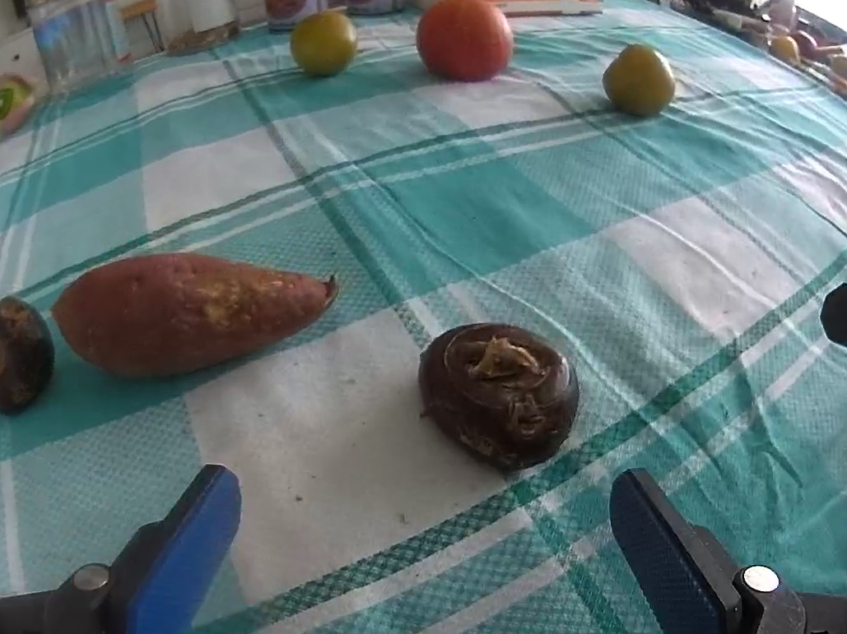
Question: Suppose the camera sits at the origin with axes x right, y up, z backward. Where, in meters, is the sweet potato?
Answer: -0.069, 0.003, -0.140

